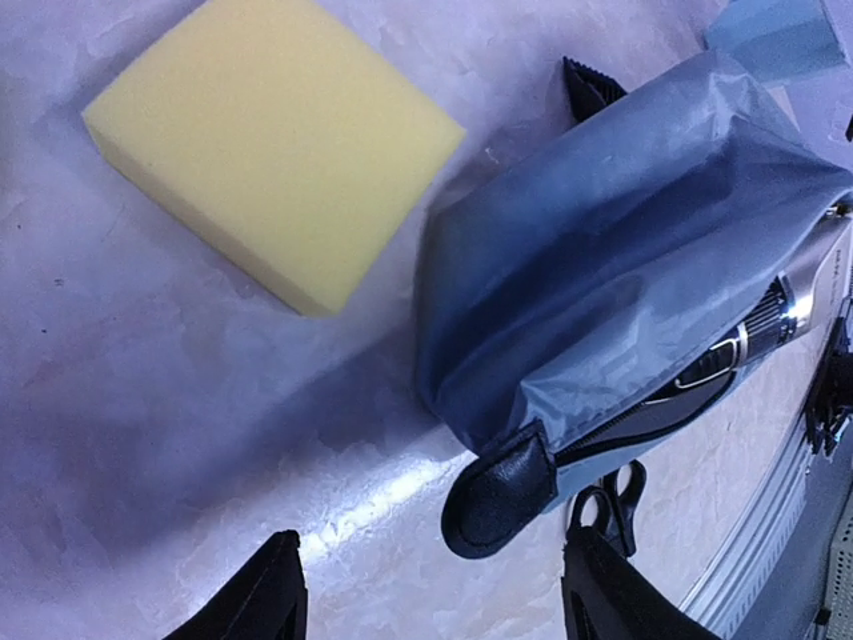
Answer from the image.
from the fingertips to the yellow sponge, what's the x, y, z offset in mm? axes are x right, y down, z forward.
(-43, -100, 11)
Estimate the position of the grey pouch with respect to the gripper's fingertips: three numbers x, y, z in mm, camera axes x right, y down, z forward.
(51, -67, 47)
